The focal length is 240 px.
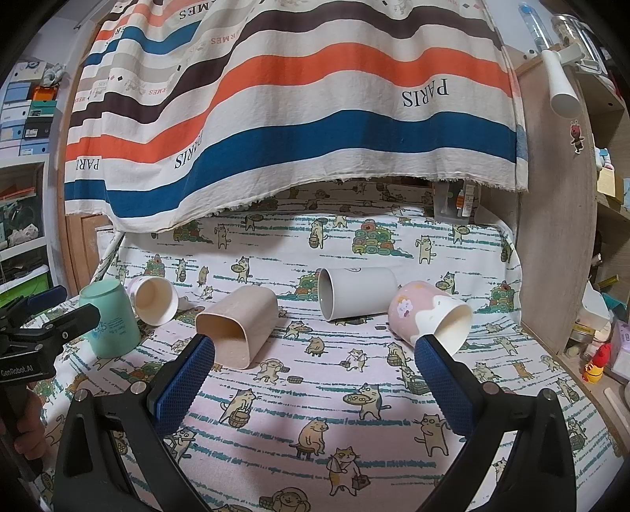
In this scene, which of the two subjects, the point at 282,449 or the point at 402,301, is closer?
the point at 282,449

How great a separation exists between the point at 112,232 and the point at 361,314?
728 millimetres

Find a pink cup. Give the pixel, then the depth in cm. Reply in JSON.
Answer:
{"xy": [427, 313], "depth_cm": 25.0}

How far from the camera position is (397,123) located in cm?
36.9

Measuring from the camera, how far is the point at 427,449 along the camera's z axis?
5.57 inches

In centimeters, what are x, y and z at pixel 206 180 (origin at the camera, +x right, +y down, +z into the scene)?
(-17.4, -13.6, 34.1)

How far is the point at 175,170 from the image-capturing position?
0.415m

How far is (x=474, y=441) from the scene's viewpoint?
41 millimetres

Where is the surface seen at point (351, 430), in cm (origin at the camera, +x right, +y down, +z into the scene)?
(3.1, 14.1, 17.2)

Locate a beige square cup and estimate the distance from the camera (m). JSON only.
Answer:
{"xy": [240, 323], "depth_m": 0.237}

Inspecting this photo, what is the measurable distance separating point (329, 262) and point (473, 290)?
28.6 cm

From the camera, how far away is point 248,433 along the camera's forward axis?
0.166 m

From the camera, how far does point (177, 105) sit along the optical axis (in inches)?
14.63

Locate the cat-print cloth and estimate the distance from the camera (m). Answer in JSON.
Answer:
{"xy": [315, 414], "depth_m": 0.192}

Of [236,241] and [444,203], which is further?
[236,241]

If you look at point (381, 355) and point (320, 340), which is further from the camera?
point (320, 340)

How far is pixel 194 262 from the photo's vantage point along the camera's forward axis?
0.480 metres

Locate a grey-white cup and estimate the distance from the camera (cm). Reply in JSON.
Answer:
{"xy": [356, 292], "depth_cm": 34.1}

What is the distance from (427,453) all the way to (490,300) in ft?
1.213

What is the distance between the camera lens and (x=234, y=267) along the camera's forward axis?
0.467 meters

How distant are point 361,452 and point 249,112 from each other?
43.8 centimetres
